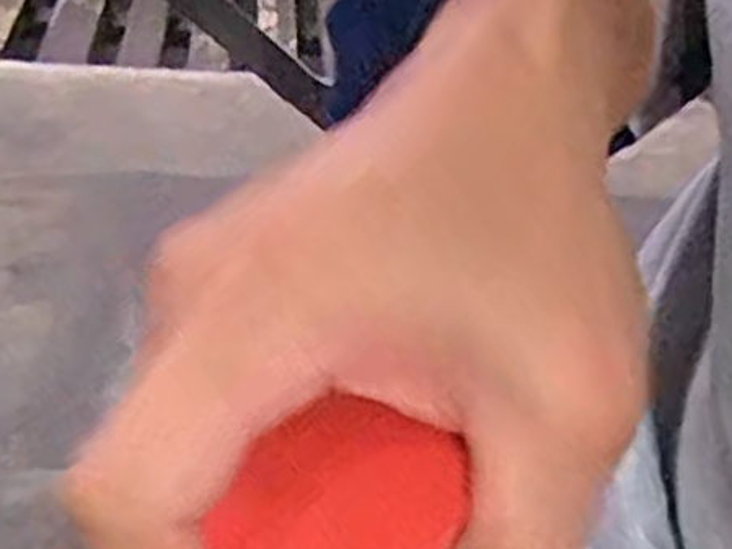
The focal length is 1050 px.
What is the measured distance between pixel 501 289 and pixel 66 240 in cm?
142.8

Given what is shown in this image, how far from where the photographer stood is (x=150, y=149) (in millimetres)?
1856

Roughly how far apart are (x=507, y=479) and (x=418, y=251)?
1.72 inches

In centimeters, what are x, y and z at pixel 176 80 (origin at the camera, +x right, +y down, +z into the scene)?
(-37.8, -38.7, 207.1)

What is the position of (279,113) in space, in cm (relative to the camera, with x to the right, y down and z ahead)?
(-16.7, -30.8, 199.6)

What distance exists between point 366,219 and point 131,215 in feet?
4.647

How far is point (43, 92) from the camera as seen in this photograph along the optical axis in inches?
81.35

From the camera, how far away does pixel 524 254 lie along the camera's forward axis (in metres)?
0.184

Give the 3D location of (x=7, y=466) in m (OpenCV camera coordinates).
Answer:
(-0.412, 0.221, 1.181)

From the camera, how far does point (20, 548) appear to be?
1.086 metres

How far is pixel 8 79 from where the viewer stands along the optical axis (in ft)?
6.878

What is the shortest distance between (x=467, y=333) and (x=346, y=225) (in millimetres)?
31

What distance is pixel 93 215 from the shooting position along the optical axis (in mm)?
1589

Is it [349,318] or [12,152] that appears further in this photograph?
[12,152]

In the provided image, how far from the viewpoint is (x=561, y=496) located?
186mm

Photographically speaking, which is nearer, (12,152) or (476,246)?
(476,246)

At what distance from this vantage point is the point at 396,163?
0.689ft

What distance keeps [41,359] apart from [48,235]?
28.8 cm

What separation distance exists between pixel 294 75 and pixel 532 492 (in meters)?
0.411

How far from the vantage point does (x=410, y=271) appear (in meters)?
0.183
